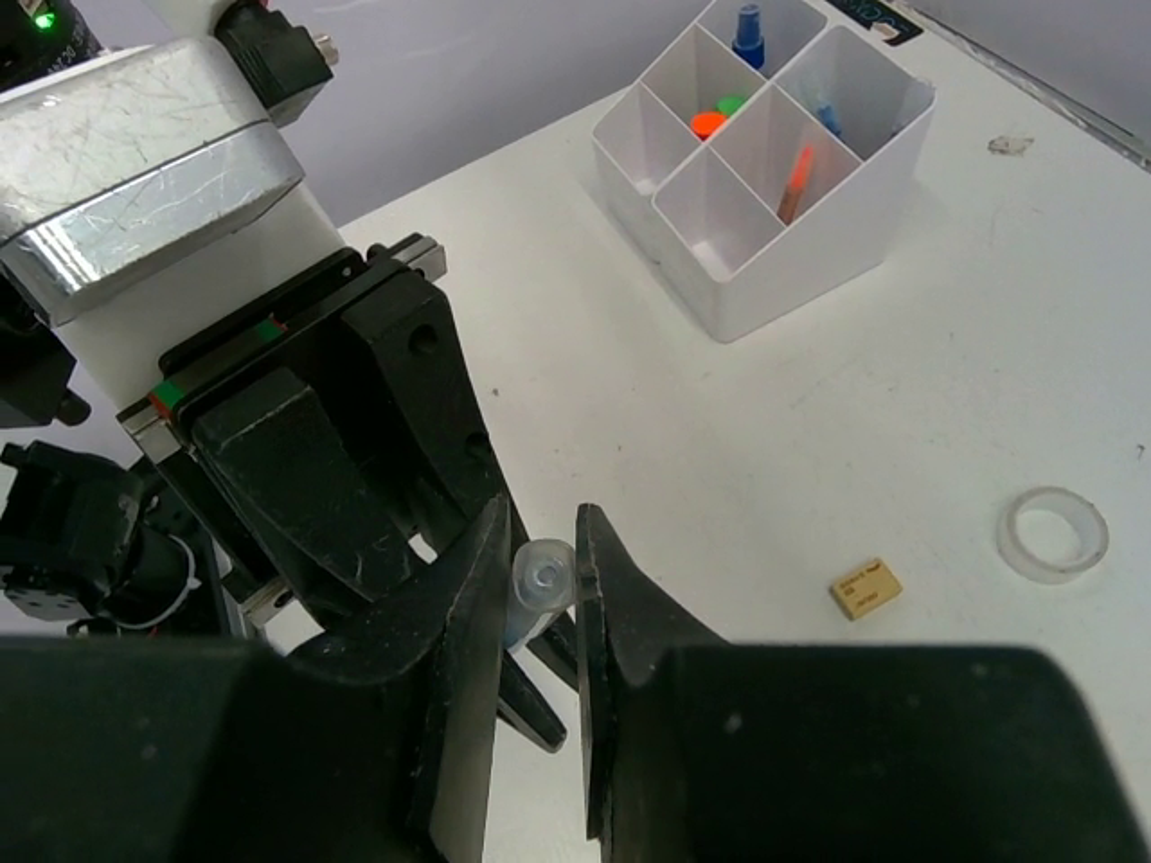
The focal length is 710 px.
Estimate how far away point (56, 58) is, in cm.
14.6
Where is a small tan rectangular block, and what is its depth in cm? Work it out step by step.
Pixel: (873, 585)
Endpoints: (840, 604), (893, 573)
Apparent size = √((893 − 840)² + (604 − 573)²) = 61 px
True size ≈ 3.5 cm
Depth = focal length × true size / apparent size = 710 × 3.5 / 61 = 40.7 cm
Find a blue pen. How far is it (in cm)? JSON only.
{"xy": [749, 36], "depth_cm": 47.7}
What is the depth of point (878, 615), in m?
0.40
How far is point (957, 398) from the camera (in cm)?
44.8
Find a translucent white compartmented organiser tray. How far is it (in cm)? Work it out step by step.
Pixel: (696, 205)
Endpoints: (660, 56), (875, 263)
Apparent size = √((875 − 660)² + (263 − 56)²) = 298 px
True size ≈ 21.7 cm
Depth = focal length × true size / apparent size = 710 × 21.7 / 298 = 51.7 cm
